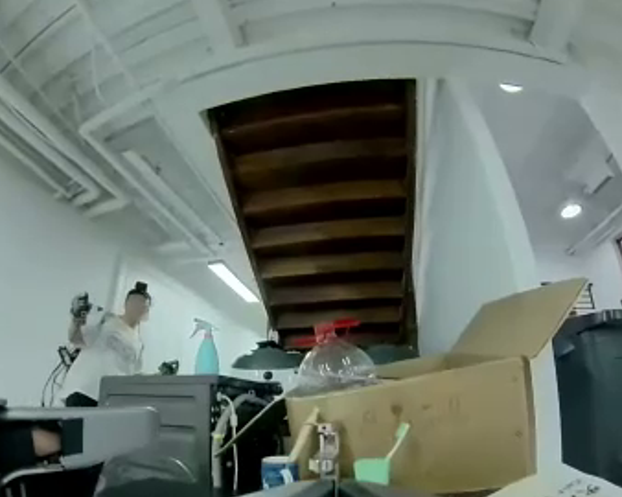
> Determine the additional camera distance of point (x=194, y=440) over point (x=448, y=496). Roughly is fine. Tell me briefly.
Estimated 283 millimeters.
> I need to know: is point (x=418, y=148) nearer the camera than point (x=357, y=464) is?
no
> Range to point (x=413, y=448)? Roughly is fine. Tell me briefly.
Somewhere near 438 millimeters.
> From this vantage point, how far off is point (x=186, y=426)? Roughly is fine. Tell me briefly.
675 millimeters from the camera.
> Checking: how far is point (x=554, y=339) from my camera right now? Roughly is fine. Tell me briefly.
757 millimeters from the camera.
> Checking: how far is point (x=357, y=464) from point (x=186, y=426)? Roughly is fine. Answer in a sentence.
I'd say 558 millimeters.
